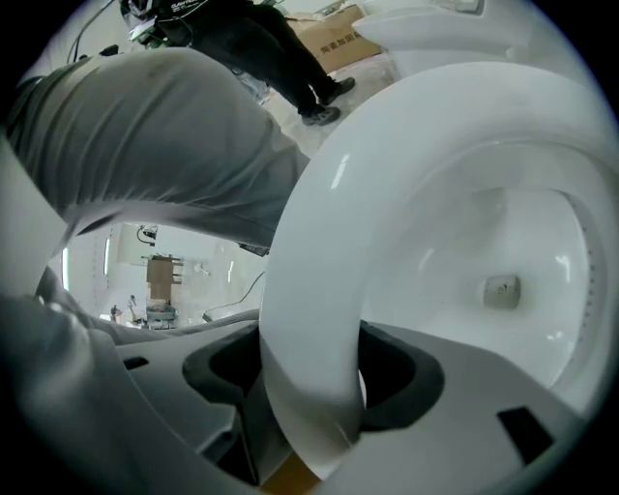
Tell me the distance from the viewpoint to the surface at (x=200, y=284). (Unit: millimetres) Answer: 1469 mm
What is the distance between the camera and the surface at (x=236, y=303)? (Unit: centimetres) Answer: 97.0 cm
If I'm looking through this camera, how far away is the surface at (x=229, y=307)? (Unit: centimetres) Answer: 102.9 cm
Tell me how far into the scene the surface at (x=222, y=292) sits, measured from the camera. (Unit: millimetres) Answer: 1110 mm
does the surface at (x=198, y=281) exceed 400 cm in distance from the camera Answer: No
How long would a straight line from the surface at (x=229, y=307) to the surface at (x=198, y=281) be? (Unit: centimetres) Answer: 87.3 cm
